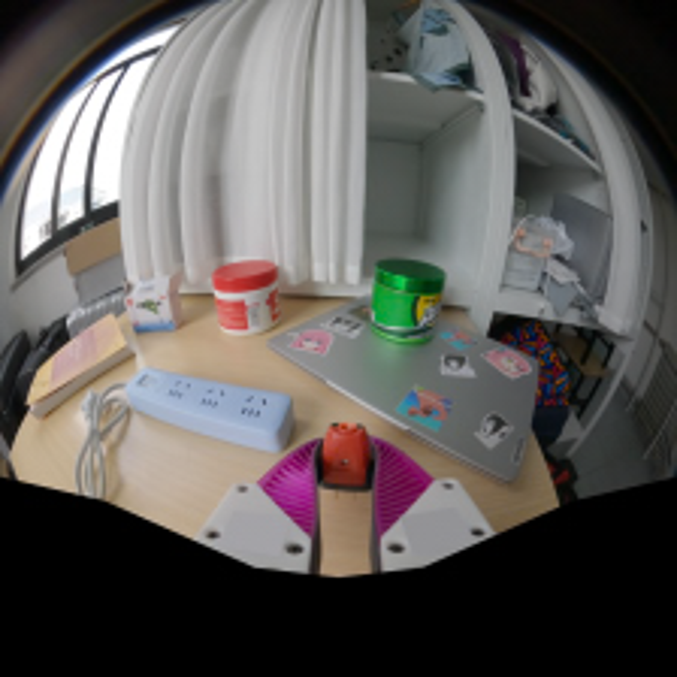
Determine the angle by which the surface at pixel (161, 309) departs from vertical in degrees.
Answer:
4 degrees
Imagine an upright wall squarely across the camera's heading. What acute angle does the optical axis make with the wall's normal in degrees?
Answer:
31 degrees
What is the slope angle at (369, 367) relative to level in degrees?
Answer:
2 degrees
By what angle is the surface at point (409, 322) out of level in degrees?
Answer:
89 degrees
